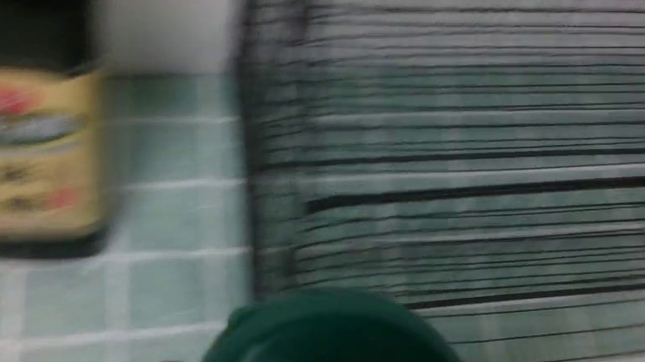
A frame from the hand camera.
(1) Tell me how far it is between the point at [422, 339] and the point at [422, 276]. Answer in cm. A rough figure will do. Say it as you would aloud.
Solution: thirty-two centimetres
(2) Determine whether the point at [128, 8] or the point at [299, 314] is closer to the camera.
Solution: the point at [299, 314]
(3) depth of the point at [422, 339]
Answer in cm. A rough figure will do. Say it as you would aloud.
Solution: nine centimetres
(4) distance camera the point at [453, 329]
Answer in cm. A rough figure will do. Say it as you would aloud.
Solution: thirty-nine centimetres
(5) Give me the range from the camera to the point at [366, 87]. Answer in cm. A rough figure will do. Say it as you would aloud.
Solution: forty-six centimetres
